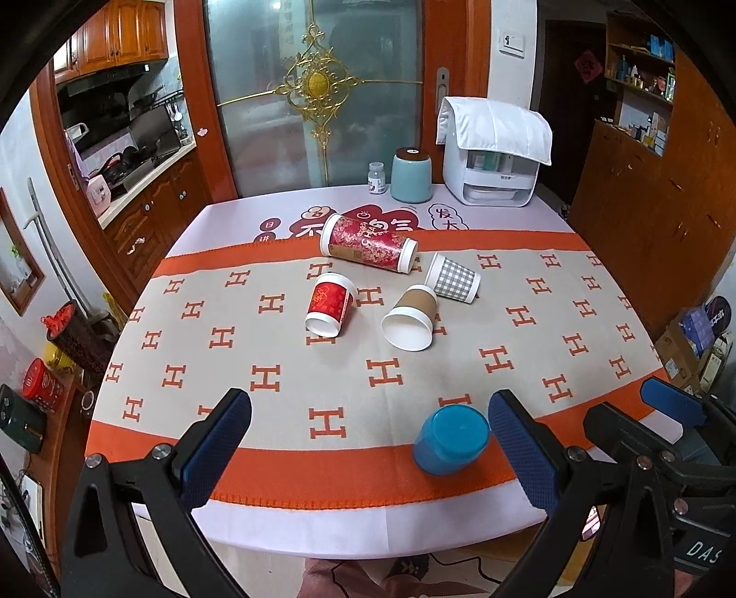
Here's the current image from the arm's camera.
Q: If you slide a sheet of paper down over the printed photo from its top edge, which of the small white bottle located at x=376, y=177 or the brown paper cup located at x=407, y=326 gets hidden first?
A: The small white bottle
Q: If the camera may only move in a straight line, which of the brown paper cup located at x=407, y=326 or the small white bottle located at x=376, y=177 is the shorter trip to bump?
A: The brown paper cup
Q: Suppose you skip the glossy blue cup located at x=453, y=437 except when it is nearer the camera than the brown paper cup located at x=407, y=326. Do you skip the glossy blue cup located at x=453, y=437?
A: No
